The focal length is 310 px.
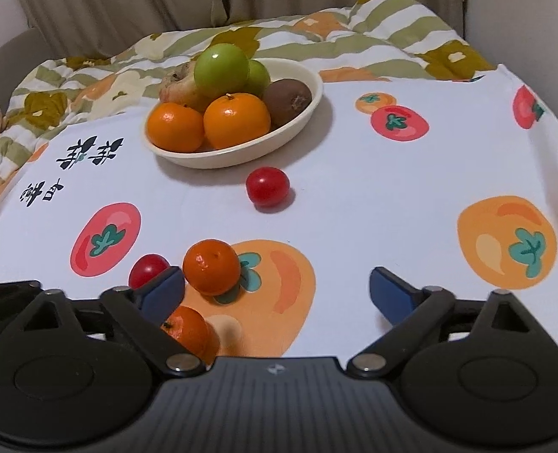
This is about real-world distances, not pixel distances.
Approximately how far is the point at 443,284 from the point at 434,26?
94.3 centimetres

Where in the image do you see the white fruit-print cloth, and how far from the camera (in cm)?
[397, 198], 23.3 cm

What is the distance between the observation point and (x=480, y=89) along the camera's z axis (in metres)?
0.302

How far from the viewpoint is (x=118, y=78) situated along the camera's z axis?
37.59 inches

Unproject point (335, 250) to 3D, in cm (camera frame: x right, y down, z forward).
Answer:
(3.9, 1.7, 21.6)

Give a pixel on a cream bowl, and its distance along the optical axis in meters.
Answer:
[304, 117], 0.263 meters

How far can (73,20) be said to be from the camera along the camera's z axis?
1.128m

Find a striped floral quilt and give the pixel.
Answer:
(355,32)

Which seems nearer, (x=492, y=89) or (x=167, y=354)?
(x=167, y=354)

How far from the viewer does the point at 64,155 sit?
38.5cm

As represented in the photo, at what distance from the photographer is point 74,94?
99.5 cm

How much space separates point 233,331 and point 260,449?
158 millimetres

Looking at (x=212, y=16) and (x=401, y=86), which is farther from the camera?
(x=212, y=16)

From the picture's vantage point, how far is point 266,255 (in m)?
0.224

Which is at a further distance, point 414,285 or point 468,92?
point 468,92

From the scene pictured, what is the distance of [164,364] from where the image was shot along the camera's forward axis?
0.197ft

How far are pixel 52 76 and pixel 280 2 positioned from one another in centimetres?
108.8

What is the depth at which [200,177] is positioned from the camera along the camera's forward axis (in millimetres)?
289

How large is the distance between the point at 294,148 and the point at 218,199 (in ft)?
0.284

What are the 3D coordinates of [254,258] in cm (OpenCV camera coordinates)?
(-1.7, 2.2, 22.4)
